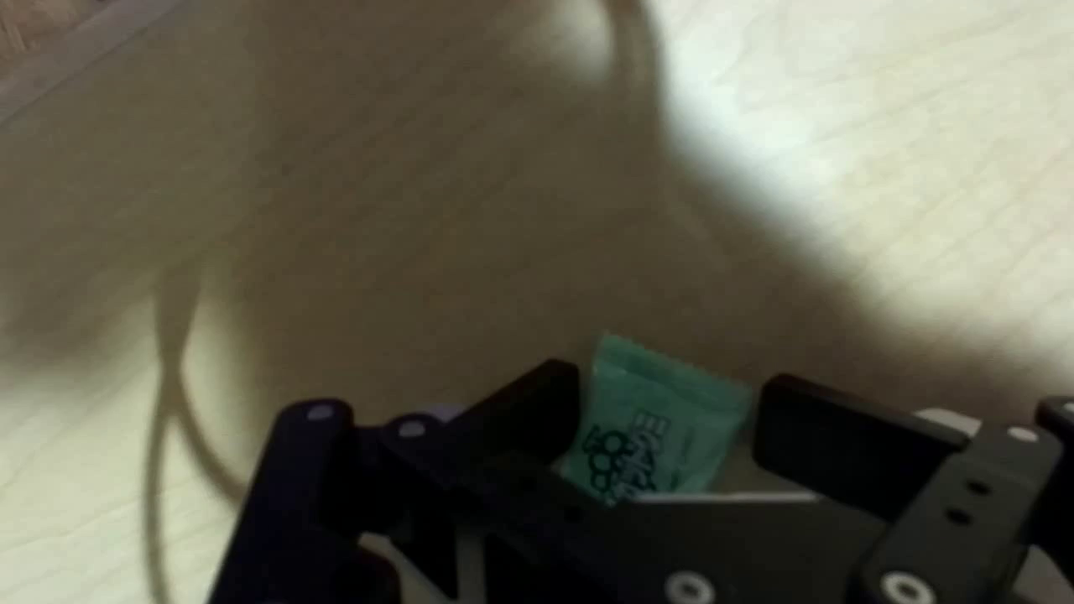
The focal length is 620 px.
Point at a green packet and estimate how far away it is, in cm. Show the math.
Location: (665, 412)
Endpoints: (585, 409), (722, 463)
Size in pixels = √((722 − 585)² + (463 − 409)²) = 147 px
Actual size ≈ 3.4 cm
Depth = focal length × actual size / size in pixels = 620 × 3.4 / 147 = 14.3 cm
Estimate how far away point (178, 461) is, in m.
0.167
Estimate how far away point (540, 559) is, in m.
0.086
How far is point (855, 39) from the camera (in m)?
0.150
